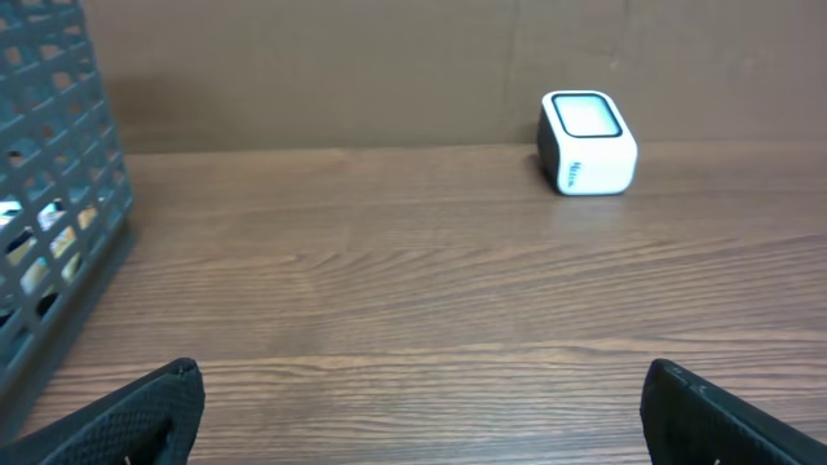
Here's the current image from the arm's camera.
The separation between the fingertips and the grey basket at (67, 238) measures 323 millimetres.
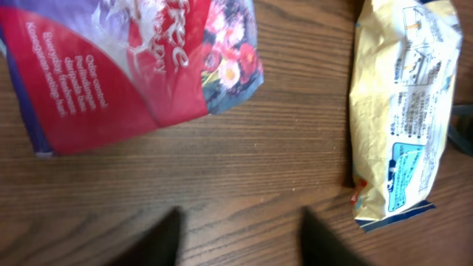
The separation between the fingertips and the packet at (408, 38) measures 199 millimetres.
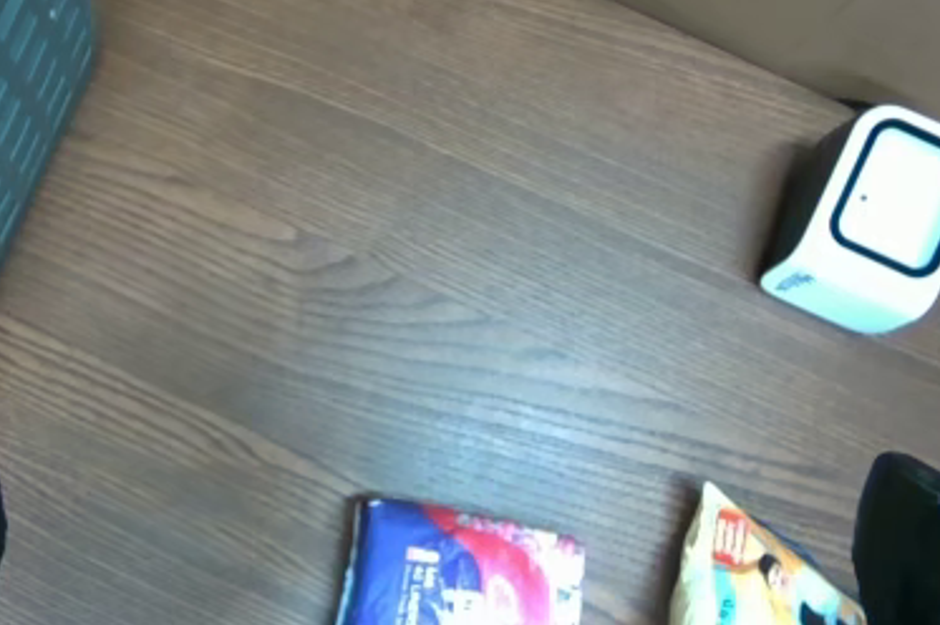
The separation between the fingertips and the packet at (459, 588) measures 361 millimetres.
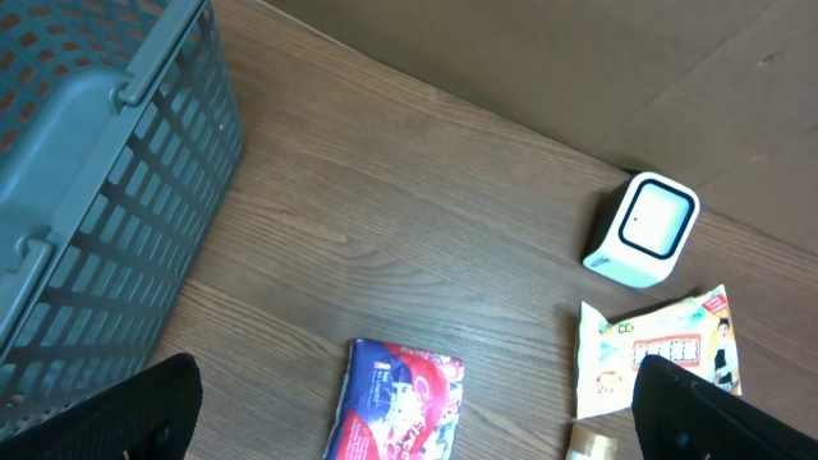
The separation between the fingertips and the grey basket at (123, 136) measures 250 millimetres.
